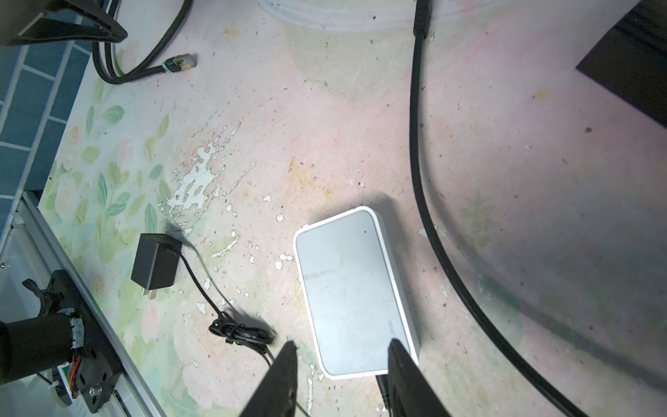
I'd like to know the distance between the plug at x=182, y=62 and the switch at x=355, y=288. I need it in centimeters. 31.4 cm
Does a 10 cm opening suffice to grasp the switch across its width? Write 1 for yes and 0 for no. 1
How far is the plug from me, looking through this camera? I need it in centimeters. 27.7 cm
